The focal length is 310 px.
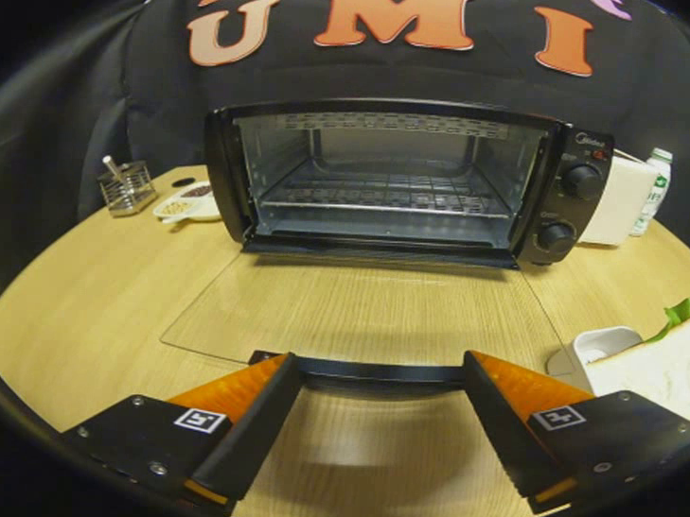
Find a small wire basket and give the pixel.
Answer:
[127, 187]

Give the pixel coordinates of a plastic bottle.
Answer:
(660, 187)

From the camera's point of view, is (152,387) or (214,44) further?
(214,44)

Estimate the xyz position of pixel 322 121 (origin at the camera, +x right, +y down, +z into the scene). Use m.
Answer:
(-0.022, -0.131, 0.237)

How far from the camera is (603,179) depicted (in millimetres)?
191

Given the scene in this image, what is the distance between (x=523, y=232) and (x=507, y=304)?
0.276 feet

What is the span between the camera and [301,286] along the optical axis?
31.1 centimetres

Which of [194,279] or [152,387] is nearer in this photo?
[152,387]

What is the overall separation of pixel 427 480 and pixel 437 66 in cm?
79.0

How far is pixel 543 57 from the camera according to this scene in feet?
1.46

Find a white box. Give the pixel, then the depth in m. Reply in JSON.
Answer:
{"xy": [621, 199], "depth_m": 0.270}

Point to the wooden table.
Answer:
(81, 308)

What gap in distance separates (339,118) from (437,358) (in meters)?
0.24

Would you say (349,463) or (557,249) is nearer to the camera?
(349,463)

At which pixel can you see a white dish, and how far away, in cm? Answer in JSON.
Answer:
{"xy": [602, 344], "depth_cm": 17.9}

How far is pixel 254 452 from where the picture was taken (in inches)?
3.24

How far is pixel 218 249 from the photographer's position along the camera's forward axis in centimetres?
38.6

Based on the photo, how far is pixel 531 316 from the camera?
254 millimetres

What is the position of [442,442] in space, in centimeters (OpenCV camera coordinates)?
(5.8, 13.7, 15.9)

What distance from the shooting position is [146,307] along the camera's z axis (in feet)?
0.95

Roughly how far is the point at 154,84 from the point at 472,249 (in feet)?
3.66

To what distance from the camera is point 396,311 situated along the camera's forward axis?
0.899 ft

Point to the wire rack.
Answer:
[384,190]
